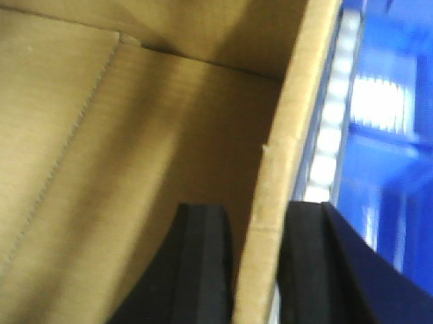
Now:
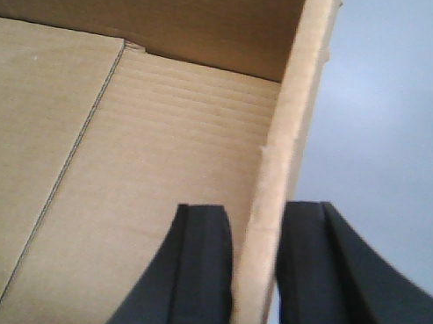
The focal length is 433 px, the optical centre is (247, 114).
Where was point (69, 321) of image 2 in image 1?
[69, 260]
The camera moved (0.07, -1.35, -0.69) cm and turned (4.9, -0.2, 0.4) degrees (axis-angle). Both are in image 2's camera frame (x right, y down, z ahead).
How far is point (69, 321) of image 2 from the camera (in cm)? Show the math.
Match in image 1: (69, 260)
Lens distortion: small
Corrected for the turn = (69, 260) rotated by (-4.9, 0.2, -0.4) degrees = (66, 304)
Disparity in y = 304 - 321 = -17 px
Pixels from centre = 304 - 114 = 190 px
Depth = (focal length · move down - pixels from centre · move ahead) / disparity = (433 · (-1.35) - 190 · (-0.69)) / (-17) = (-584.55 - (-131.1)) / (-17) = -453.45 / (-17) = 26.7 cm
